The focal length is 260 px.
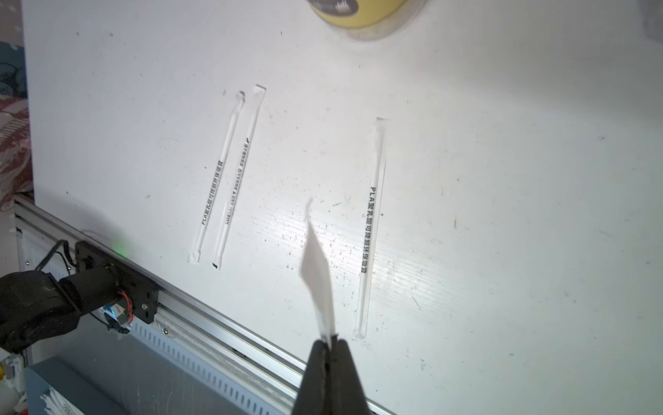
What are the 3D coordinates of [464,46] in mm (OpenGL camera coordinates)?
(116, 130, -227)

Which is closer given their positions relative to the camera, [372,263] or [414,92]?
[414,92]

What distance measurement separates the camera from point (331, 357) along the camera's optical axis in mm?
83

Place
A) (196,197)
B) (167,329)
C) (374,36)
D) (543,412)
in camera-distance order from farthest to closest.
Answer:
(167,329) → (196,197) → (543,412) → (374,36)

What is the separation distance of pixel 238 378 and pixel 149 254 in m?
0.229

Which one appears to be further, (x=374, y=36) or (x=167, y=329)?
(x=167, y=329)

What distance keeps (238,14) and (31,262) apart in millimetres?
675

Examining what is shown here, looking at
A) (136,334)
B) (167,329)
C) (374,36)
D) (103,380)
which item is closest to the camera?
(374,36)

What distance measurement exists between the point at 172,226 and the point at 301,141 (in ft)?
0.802

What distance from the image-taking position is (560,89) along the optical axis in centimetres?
21.1

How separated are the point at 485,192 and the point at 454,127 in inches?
2.45

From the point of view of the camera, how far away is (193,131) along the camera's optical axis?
34.3 cm

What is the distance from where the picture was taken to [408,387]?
0.306 m

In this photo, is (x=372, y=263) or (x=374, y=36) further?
(x=372, y=263)

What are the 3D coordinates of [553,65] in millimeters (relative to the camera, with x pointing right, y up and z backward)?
(177, 105, -210)

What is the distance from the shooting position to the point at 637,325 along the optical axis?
22.4cm

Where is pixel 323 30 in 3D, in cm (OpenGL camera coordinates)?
(-0.9, 16.8, -26.4)

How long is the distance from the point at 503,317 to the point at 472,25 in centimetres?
25.0

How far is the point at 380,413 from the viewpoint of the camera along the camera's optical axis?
324mm

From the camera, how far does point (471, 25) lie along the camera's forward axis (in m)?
0.223

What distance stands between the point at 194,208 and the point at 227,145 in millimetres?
104

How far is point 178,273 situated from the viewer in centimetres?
40.2

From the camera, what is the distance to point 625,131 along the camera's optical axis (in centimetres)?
20.3
